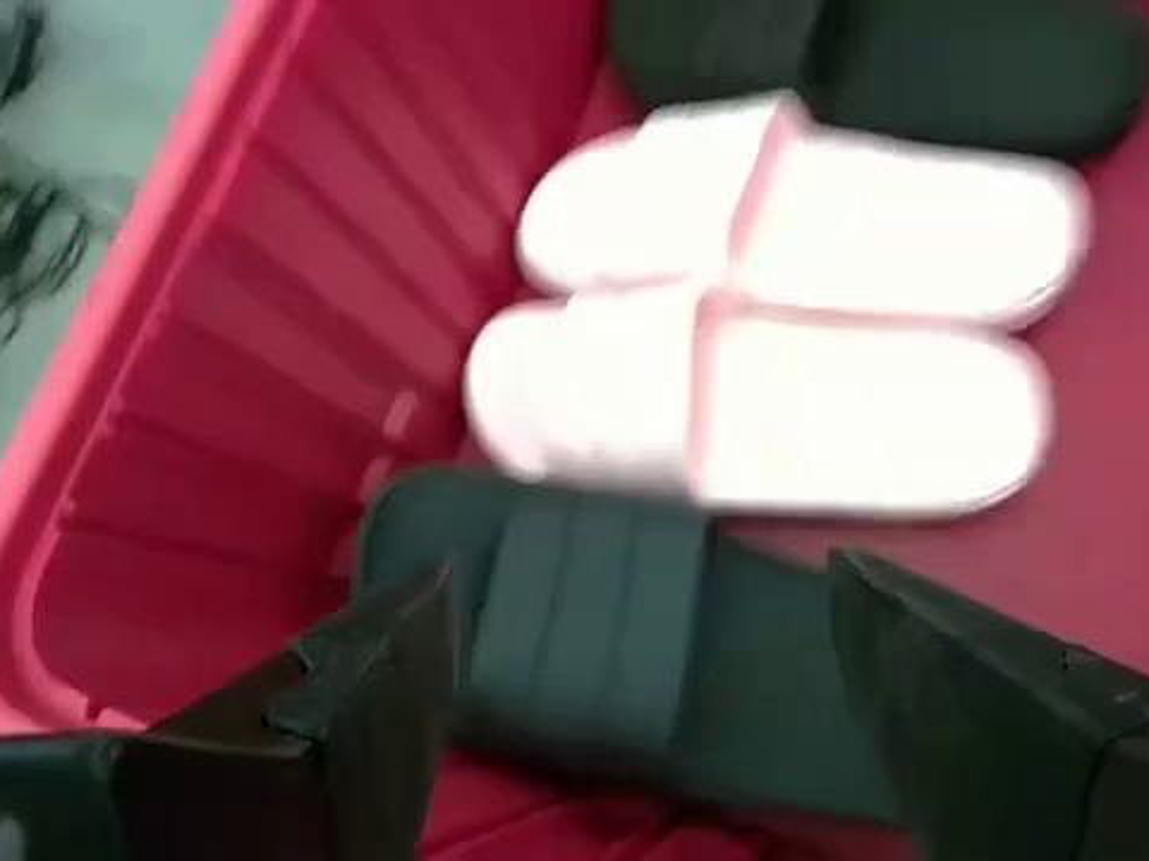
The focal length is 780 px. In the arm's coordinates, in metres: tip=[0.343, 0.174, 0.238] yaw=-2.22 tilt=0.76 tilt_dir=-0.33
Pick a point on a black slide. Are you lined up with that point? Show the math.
Black slide: at (649, 670)
Spot straight below the gripper: (749, 664)
Gap right in the image ≈ -0.028 m
Gap up in the image ≈ -0.003 m
Image right, in the arm's axes = (cos(yaw), sin(yaw)) = (cos(-2.22), sin(-2.22)) = (-0.605, -0.797)
Image up, in the arm's axes = (-sin(yaw), cos(yaw)) = (0.797, -0.605)
Move = gap right * image right + gap up * image up = -0.028 * (-0.605, -0.797) + (-0.003) * (0.797, -0.605) = (0.015, 0.024) m
New position = tip + move = (0.343, 0.174) + (0.015, 0.024) = (0.358, 0.198) m
Distance to move = sqrt(0.015^2 + 0.024^2) = 0.028 m
Lined up (within 0.02 m)? 0.028 >= 0.02, so no
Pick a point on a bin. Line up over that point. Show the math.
Bin: at (245, 395)
Spot straight below the gripper: (749, 664)
Gap right in the image ≈ -0.159 m
Gap up in the image ≈ 0.088 m
Image right, in the arm's axes = (cos(yaw), sin(yaw)) = (cos(-2.22), sin(-2.22)) = (-0.605, -0.797)
Image up, in the arm's axes = (-sin(yaw), cos(yaw)) = (0.797, -0.605)
Move = gap right * image right + gap up * image up = -0.159 * (-0.605, -0.797) + 0.088 * (0.797, -0.605) = (0.166, 0.073) m
New position = tip + move = (0.343, 0.174) + (0.166, 0.073) = (0.509, 0.247) m
Distance to move = sqrt(0.166^2 + 0.073^2) = 0.181 m
Lined up before the move (within 0.02 m)? 0.181 >= 0.02, so no
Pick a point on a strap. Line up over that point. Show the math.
Strap: at (585, 625)
Spot straight below the gripper: (749, 664)
Gap right in the image ≈ -0.048 m
Gap up in the image ≈ 0.012 m
Image right, in the arm's axes = (cos(yaw), sin(yaw)) = (cos(-2.22), sin(-2.22)) = (-0.605, -0.797)
Image up, in the arm's axes = (-sin(yaw), cos(yaw)) = (0.797, -0.605)
Move = gap right * image right + gap up * image up = -0.048 * (-0.605, -0.797) + 0.012 * (0.797, -0.605) = (0.039, 0.031) m
New position = tip + move = (0.343, 0.174) + (0.039, 0.031) = (0.382, 0.205) m
Distance to move = sqrt(0.039^2 + 0.031^2) = 0.050 m
Lined up before the move (within 0.02 m)? 0.050 >= 0.02, so no
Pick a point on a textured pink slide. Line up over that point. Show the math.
Textured pink slide: at (846, 218)
Spot straight below the gripper: (749, 664)
Gap right in the image ≈ 0.056 m
Gap up in the image ≈ 0.192 m
Image right, in the arm's axes = (cos(yaw), sin(yaw)) = (cos(-2.22), sin(-2.22)) = (-0.605, -0.797)
Image up, in the arm's axes = (-sin(yaw), cos(yaw)) = (0.797, -0.605)
Move = gap right * image right + gap up * image up = 0.056 * (-0.605, -0.797) + 0.192 * (0.797, -0.605) = (0.119, -0.161) m
New position = tip + move = (0.343, 0.174) + (0.119, -0.161) = (0.462, 0.013) m
Distance to move = sqrt(0.119^2 + (-0.161)^2) = 0.200 m
Lined up before the move (within 0.02 m)? 0.200 >= 0.02, so no
